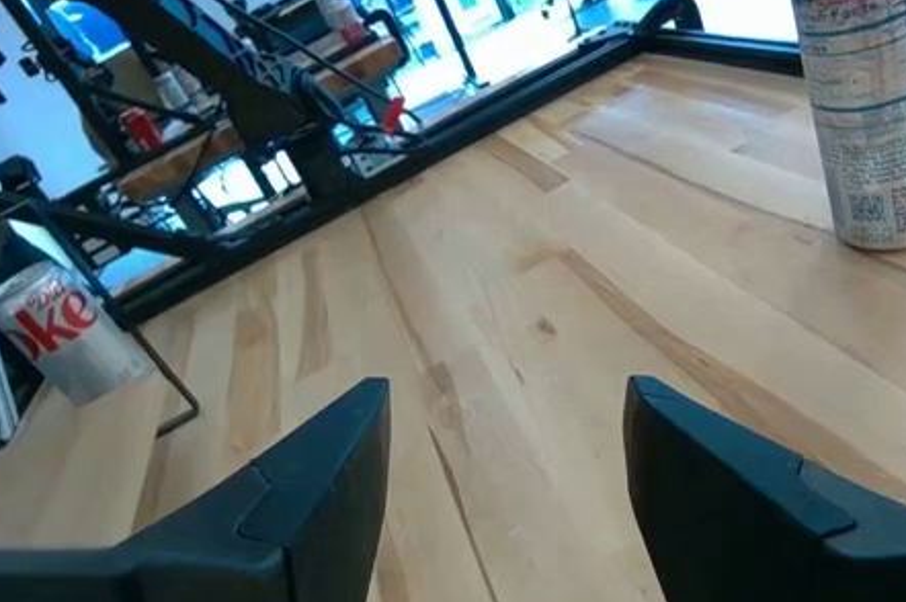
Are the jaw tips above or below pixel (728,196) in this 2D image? below
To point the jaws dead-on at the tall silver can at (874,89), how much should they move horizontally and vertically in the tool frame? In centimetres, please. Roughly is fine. right by 16, up by 4
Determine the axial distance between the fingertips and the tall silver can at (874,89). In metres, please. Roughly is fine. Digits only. 0.19
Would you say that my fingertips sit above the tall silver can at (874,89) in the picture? no
